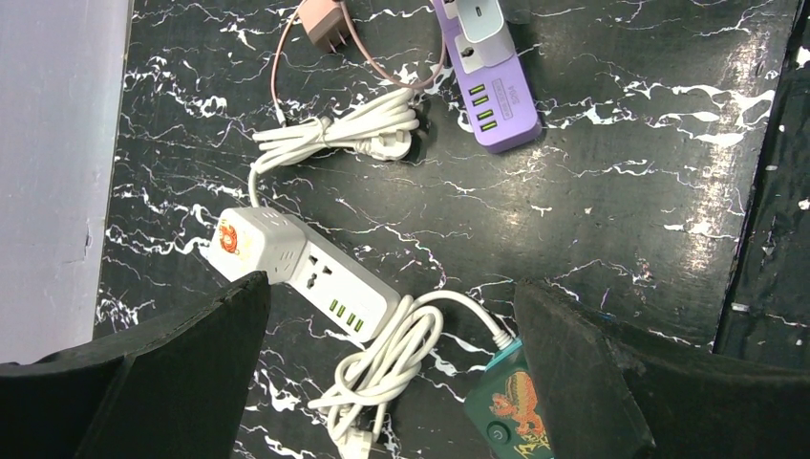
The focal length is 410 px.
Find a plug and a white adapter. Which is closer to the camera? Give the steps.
Plug: at (330, 18), depth ~ 38.8 cm
White adapter: at (263, 241), depth ~ 33.9 cm
Depths: 33.9 < 38.8
Closer: white adapter
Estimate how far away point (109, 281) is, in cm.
57.6
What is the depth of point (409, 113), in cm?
35.2
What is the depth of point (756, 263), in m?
0.277
